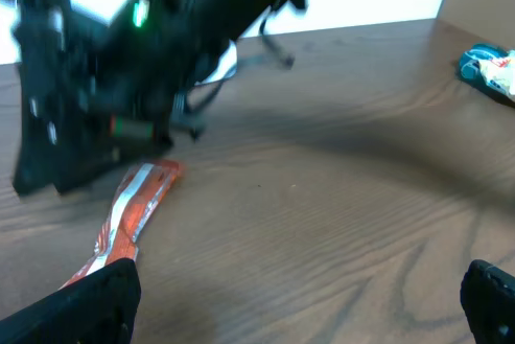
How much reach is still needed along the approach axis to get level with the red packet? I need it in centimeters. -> 23.8
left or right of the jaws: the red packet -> left
